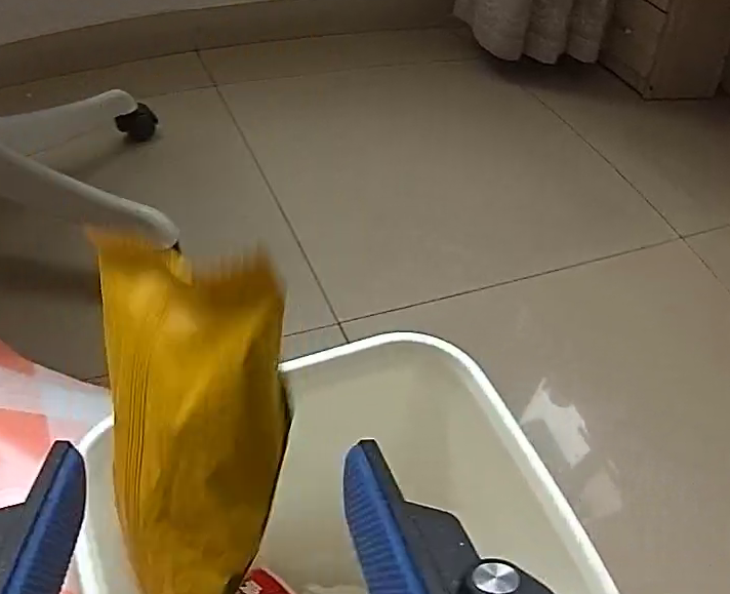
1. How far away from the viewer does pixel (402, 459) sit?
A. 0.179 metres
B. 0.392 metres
B. 0.392 metres
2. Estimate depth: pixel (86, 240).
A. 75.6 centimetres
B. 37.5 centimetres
A. 75.6 centimetres
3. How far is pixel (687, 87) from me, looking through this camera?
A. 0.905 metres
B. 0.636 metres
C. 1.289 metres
C. 1.289 metres
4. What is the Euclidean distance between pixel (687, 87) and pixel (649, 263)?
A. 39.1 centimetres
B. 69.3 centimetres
B. 69.3 centimetres
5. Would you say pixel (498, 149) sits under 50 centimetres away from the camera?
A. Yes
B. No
B. No
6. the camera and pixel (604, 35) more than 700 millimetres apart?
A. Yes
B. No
A. Yes
